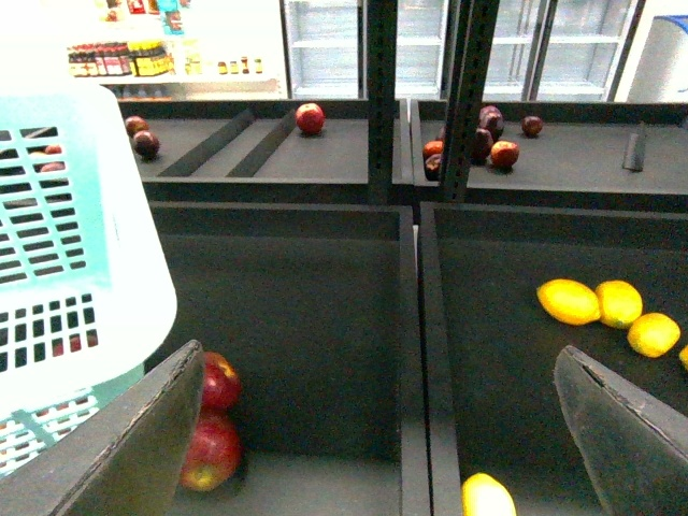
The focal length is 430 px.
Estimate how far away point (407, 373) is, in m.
0.528
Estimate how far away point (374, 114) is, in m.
0.821
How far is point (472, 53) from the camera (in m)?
0.738
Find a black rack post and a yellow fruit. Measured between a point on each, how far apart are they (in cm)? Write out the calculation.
Black rack post: at (474, 37), depth ≈ 72.5 cm
Yellow fruit: at (567, 300), depth ≈ 66.4 cm
Difference in the image plane ≈ 46.2 cm
Depth difference = 72.5 − 66.4 = 6.1 cm
Distance = √(difference in the image plane² + depth difference²) = √(46.2² + 6.1²) = 46.6 cm
